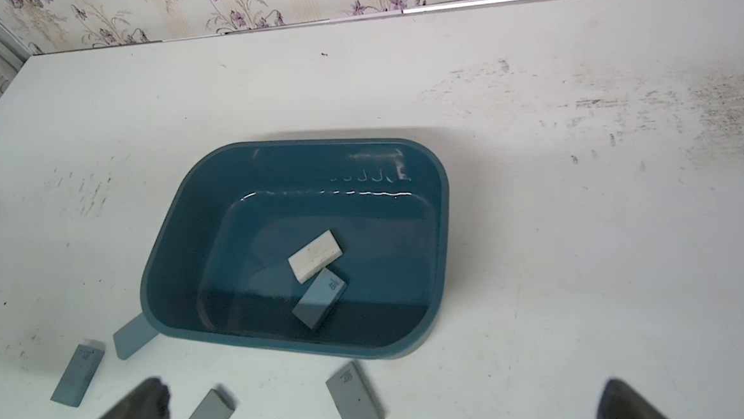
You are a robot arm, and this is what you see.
Tool tip moves 4 inches along its heading. Still short of the white eraser at 313,258 afterwards? Reply YES or NO.
=> YES
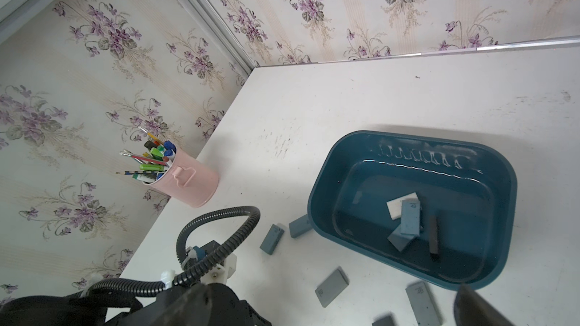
Tool tip moves 7 inches along its heading. Still short of the small blue eraser at 274,234 afterwards? Reply YES or NO.
=> YES
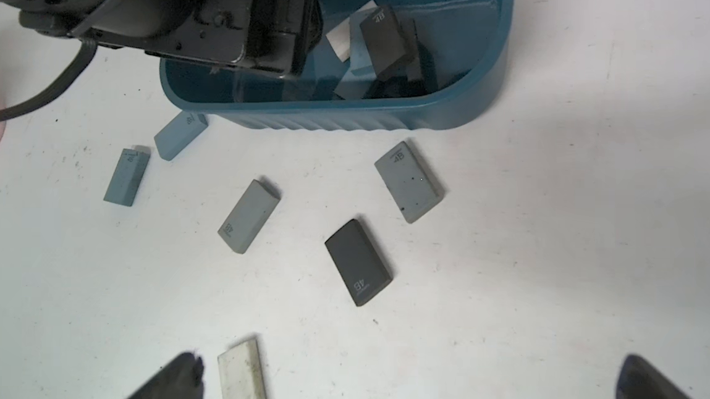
Tool tip moves 5 inches along its heading. Still short of the small blue eraser at 131,165 afterwards? Reply YES or NO.
=> YES
